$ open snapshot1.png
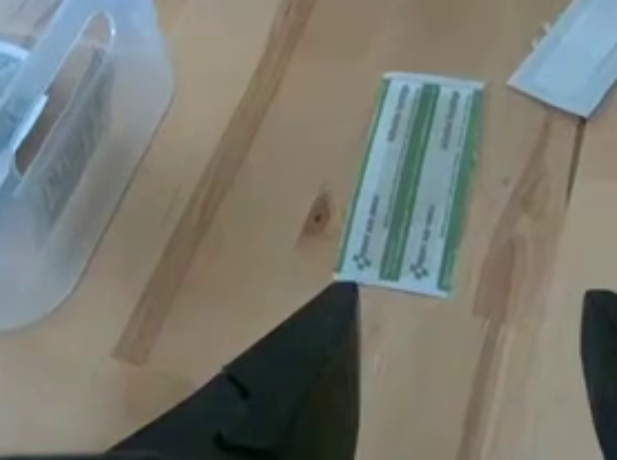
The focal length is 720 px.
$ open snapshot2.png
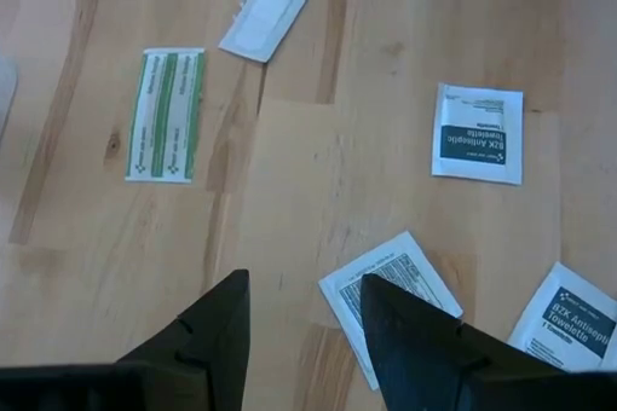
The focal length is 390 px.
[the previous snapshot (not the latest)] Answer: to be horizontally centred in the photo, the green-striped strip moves left.
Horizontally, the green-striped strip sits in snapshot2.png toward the left.
